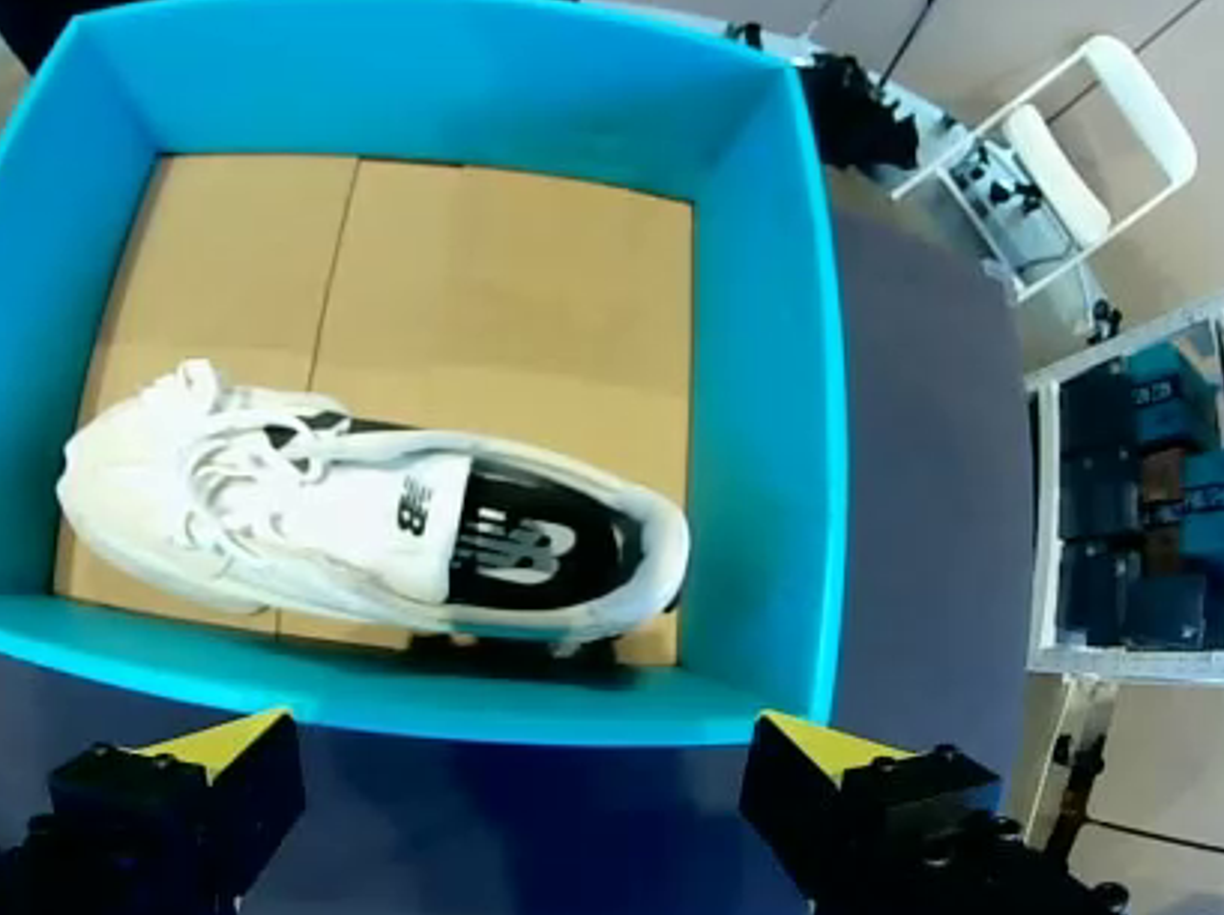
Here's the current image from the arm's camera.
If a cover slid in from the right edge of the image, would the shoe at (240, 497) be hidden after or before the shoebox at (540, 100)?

after

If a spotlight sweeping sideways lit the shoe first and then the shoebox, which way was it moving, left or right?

right

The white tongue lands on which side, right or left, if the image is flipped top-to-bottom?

left

